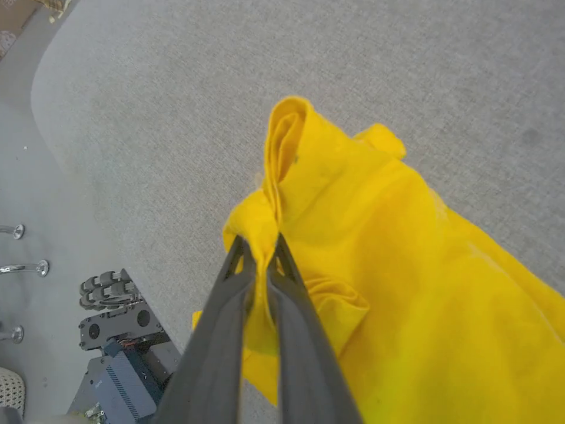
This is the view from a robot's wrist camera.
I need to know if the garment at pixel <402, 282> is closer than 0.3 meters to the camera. Yes
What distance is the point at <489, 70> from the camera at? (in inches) 6.0 inches
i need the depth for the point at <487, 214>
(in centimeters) 14.0 centimeters
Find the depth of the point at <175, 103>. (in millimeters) 216 millimeters
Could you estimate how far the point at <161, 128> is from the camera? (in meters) 0.216 meters
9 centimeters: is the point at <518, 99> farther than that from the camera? Yes
